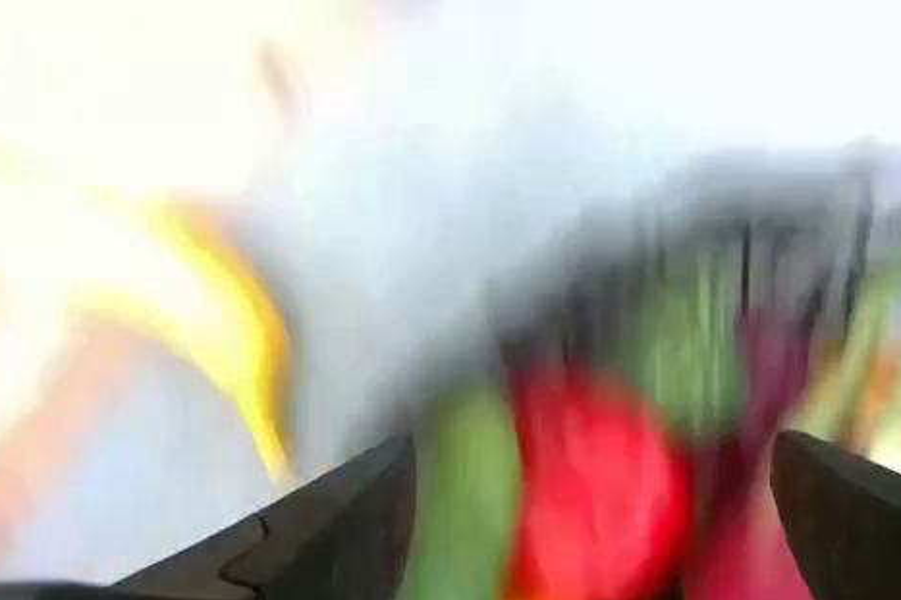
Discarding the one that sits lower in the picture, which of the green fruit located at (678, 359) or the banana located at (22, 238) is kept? the banana
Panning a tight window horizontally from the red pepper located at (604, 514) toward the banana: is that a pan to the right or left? left
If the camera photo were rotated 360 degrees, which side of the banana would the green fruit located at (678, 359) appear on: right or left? right
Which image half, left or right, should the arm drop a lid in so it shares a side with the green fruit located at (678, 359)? right
